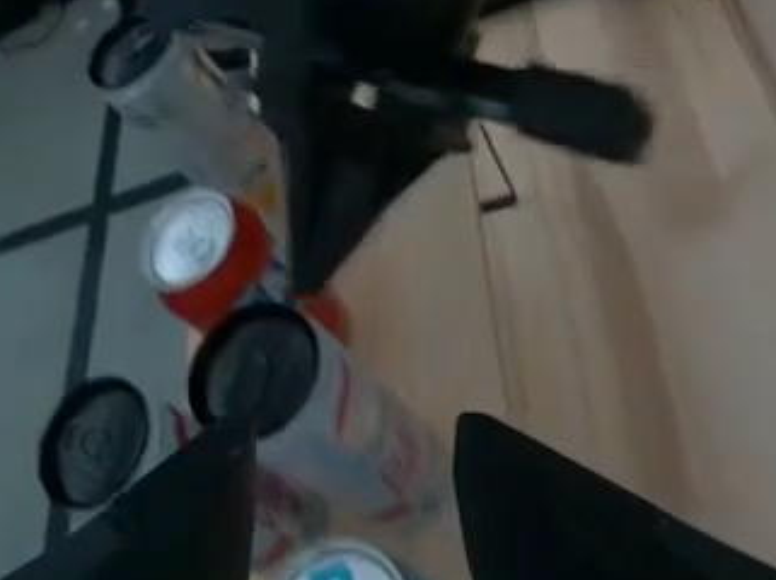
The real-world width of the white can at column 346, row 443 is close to 1.8 inches.
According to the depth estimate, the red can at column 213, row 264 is 14.2 inches from the camera.
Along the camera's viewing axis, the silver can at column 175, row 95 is 16.0 inches out.
